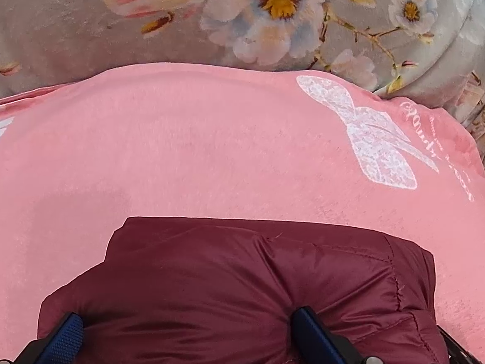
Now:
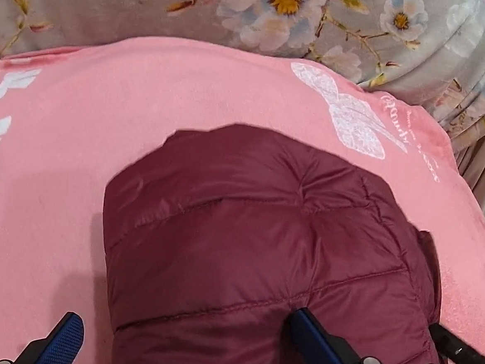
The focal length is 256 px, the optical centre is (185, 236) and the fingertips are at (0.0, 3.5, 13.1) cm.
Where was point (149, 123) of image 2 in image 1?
[115, 188]
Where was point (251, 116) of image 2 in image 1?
[247, 159]
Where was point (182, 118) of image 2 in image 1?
[157, 175]
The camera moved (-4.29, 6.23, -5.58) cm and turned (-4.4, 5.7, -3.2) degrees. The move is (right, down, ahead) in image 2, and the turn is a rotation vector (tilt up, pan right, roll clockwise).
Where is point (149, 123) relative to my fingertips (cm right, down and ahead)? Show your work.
Same point in image 1: (115, 188)
Lens distortion: small
With the camera's turn undone = (115, 188) rotated by (4.4, -5.7, 3.2) degrees = (89, 161)
Shift in x = 89 - 149 = -60 px
Pixels from centre = 89 - 185 = -96 px
Depth = (focal length * move right - pixels from centre * move ahead) / shift = (256 * (-4.29) - (-96) * (-5.58)) / (-60) = (-1098.24 - 535.68) / (-60) = -1633.92 / (-60) = 27.2 cm
Right of the camera ≈ -4.1 cm
Down from the camera ≈ -13.0 cm
Offset = (right, down, depth) - fingertips = (-4.1, -13.0, 27.2) - (0.0, 3.5, 13.1) = (-4.1, -16.5, 14.1) cm
Between the fingers? no
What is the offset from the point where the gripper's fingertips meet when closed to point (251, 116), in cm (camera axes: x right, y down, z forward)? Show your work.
Same point in image 1: (247, 159)
Lens distortion: too large to triangulate
Depth ≈ 29.3 cm
Right of the camera ≈ 8.5 cm
Down from the camera ≈ -15.3 cm
Offset = (right, down, depth) - fingertips = (8.5, -15.3, 29.3) - (0.0, 3.5, 13.1) = (8.5, -18.8, 16.2) cm
Between the fingers? no
